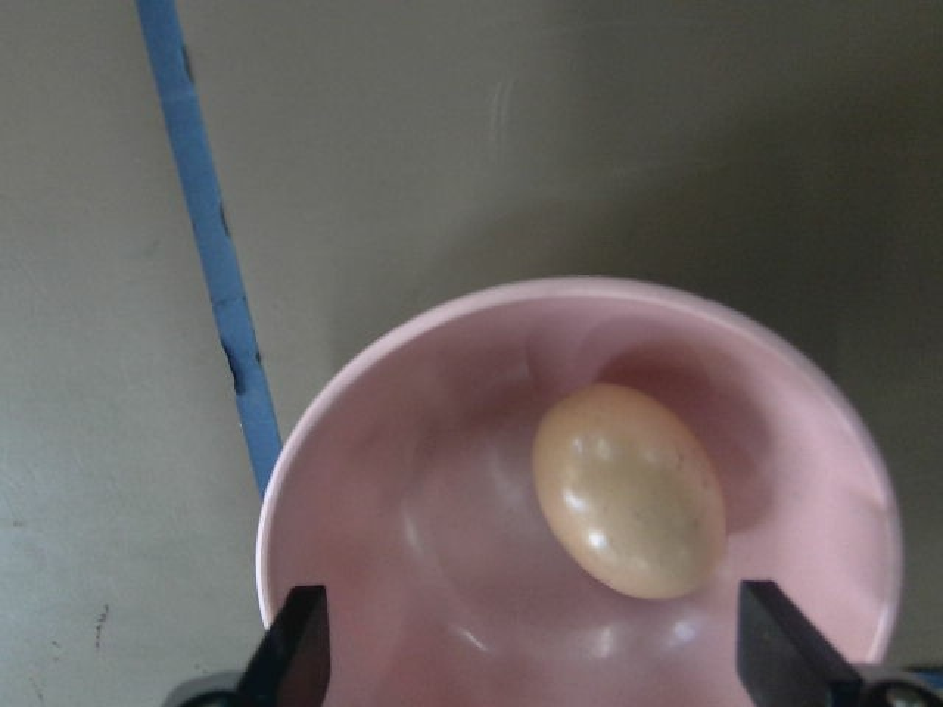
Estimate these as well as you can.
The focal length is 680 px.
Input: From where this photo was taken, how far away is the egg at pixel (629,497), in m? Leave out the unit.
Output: 0.158
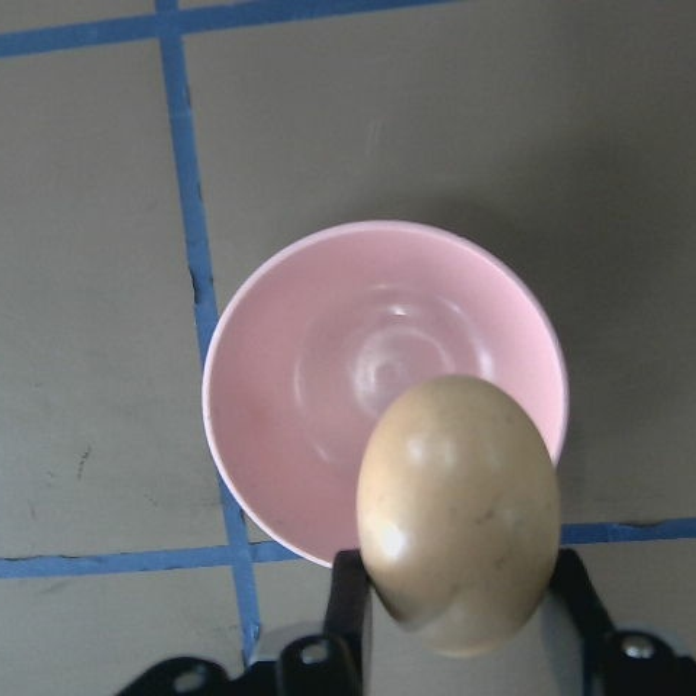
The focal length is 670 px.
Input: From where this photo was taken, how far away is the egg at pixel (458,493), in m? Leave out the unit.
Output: 0.139
